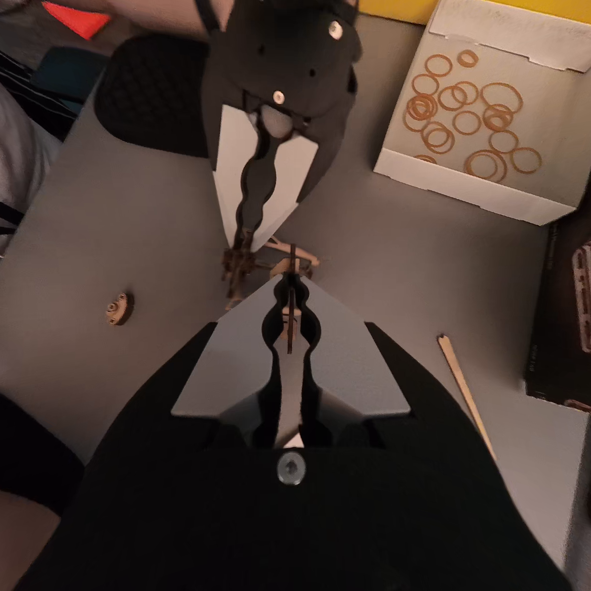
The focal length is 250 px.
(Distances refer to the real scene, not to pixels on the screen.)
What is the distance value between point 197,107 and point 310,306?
10.88 inches

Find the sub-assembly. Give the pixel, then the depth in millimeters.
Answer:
[236,265], 193 millimeters

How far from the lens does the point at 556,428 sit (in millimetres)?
209

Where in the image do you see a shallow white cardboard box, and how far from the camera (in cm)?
(473, 195), 23.4 cm

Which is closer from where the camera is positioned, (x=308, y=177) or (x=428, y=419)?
(x=428, y=419)

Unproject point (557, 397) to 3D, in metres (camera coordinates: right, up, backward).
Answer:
(0.195, -0.076, -0.184)

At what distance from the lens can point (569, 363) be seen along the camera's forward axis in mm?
182

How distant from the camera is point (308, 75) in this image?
0.144 meters

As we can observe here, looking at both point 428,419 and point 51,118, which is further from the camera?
point 51,118

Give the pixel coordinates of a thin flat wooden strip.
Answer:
[290, 307]

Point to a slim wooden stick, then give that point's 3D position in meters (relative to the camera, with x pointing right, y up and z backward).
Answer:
(466,393), at (0.148, -0.084, -0.214)

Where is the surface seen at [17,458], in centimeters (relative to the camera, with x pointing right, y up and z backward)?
(-23.8, -13.9, -21.2)

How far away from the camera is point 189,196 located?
26.4 centimetres

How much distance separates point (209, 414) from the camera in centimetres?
6.4

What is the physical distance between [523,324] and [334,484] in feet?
0.874

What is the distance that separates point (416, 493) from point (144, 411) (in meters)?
0.065

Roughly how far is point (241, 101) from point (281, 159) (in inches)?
1.58

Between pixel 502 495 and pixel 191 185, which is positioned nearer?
pixel 502 495

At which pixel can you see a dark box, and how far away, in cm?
(550, 319), 20.8 cm

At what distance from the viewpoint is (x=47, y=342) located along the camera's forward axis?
24.6 centimetres

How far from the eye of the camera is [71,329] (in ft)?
0.812

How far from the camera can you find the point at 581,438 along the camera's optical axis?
207 mm
